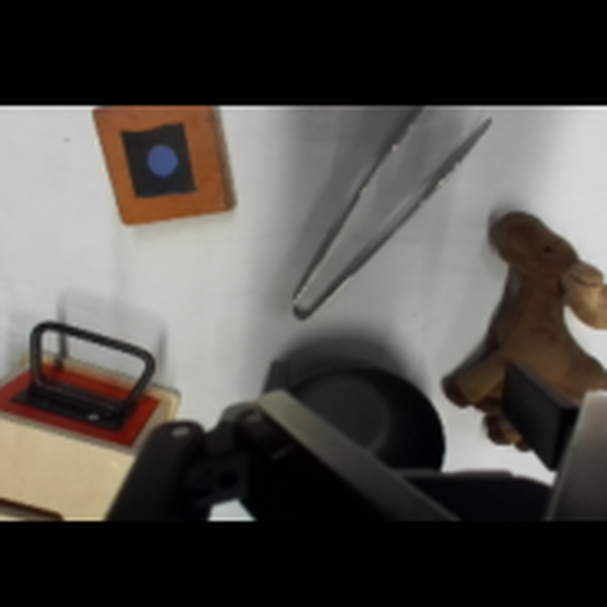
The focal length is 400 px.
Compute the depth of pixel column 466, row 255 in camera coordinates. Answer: I'd say 38.6 cm.
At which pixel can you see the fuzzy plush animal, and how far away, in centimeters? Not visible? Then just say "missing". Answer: column 532, row 315, 35.3 cm
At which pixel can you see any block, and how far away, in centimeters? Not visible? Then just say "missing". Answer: column 163, row 163, 32.8 cm
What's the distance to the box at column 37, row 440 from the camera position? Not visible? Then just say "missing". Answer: The depth is 30.6 cm.
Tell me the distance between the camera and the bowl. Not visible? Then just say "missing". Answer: 41.6 cm, roughly.
